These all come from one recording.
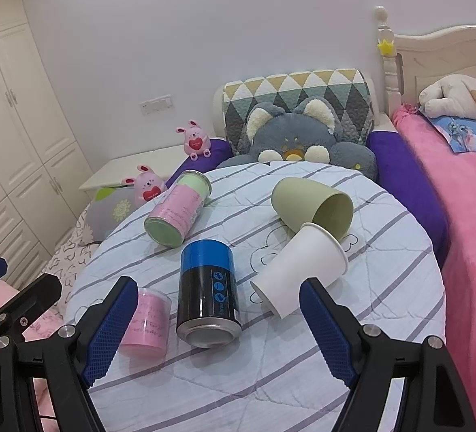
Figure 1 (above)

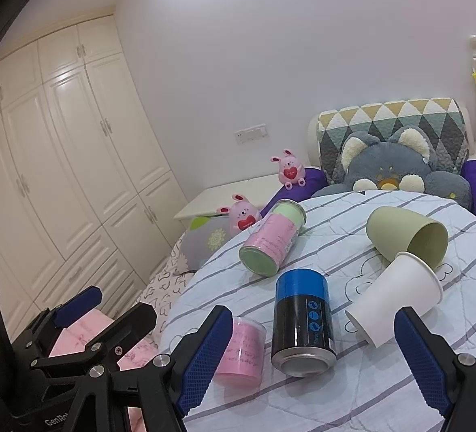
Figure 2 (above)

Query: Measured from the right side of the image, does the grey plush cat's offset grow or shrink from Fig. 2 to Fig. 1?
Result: Grow.
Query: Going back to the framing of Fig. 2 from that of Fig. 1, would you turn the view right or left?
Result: Left.
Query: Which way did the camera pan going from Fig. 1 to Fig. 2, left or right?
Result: Left.
